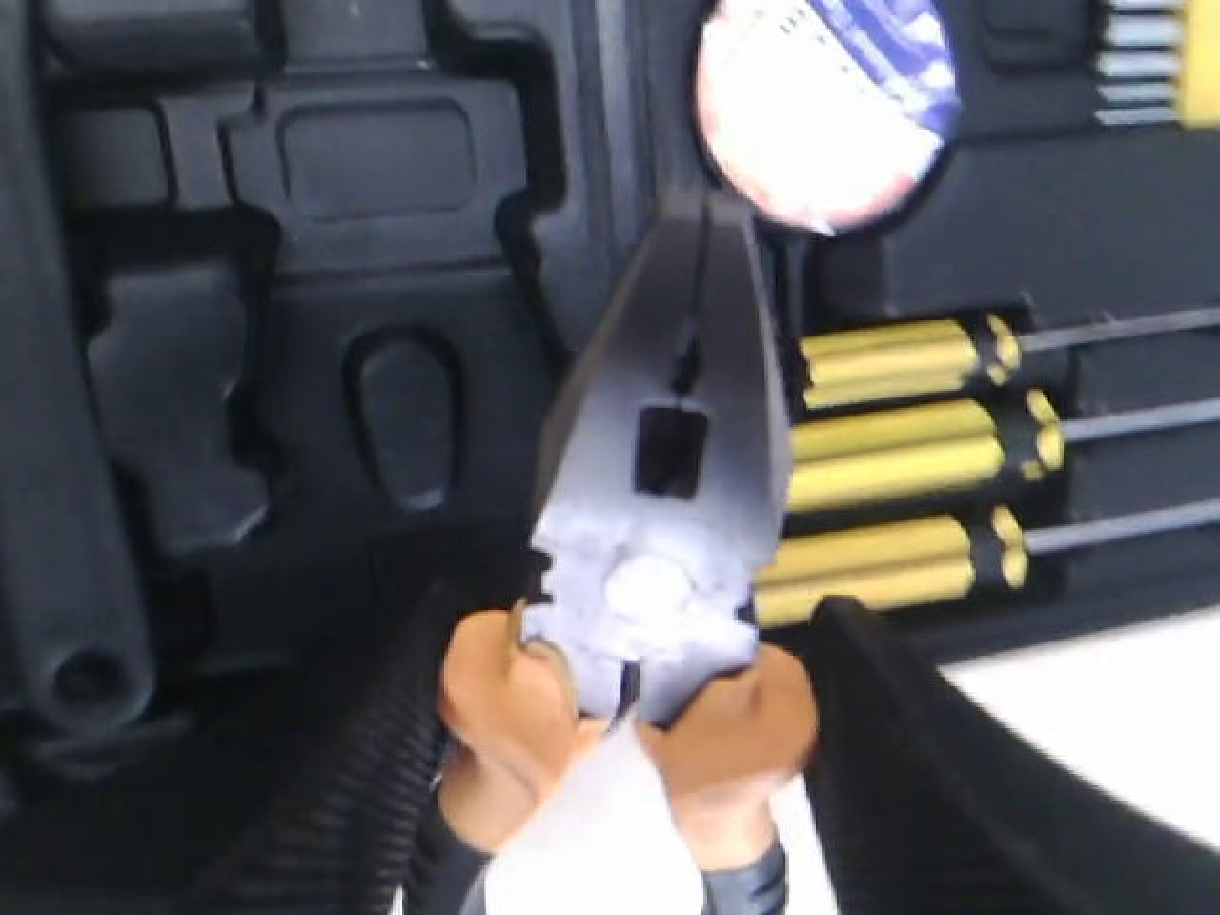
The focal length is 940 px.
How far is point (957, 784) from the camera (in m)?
0.075
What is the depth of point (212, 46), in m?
0.162
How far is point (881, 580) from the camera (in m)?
0.223
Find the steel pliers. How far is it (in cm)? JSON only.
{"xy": [660, 496], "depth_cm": 9.7}
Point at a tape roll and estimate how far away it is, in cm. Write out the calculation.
Pixel: (824, 98)
Endpoints: (696, 118), (955, 118)
Size in pixels = 955 - 696 = 259 px
Real size ≈ 5.3 cm
Depth = focal length · real size / size in pixels = 940 · 5.3 / 259 = 19.2 cm
